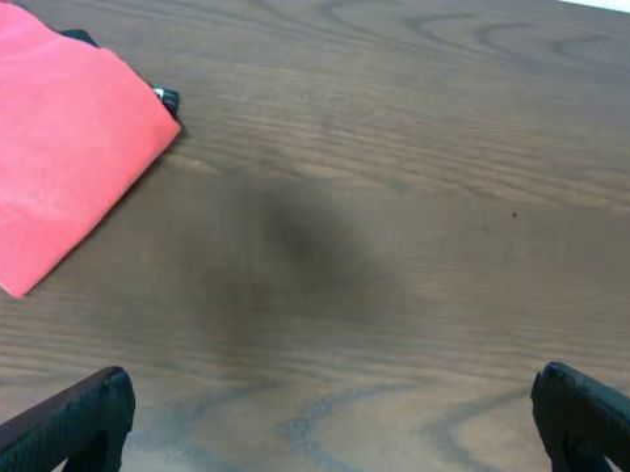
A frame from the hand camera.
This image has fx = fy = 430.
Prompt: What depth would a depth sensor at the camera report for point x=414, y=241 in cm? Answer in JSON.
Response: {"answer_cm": 38.9}

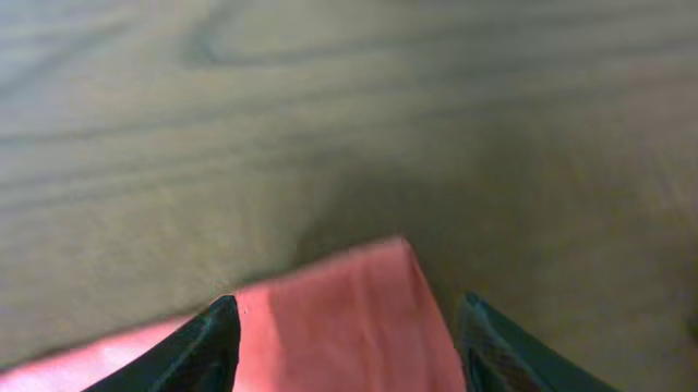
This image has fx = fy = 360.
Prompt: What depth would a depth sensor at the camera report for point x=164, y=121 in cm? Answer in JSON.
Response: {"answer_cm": 15.5}

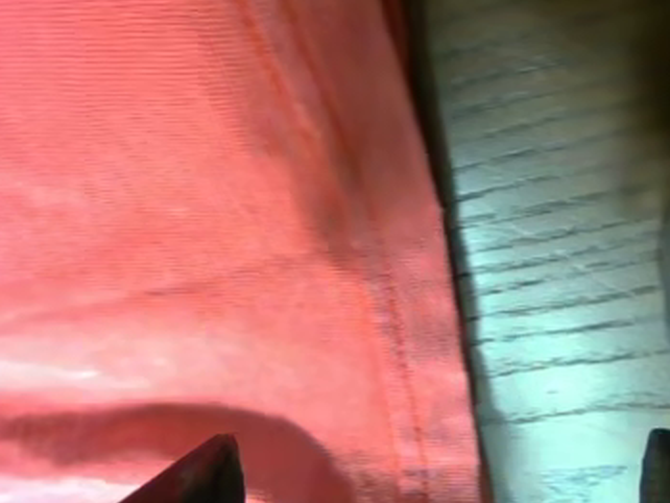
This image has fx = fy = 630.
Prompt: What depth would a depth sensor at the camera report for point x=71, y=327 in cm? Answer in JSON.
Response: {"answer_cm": 15.4}

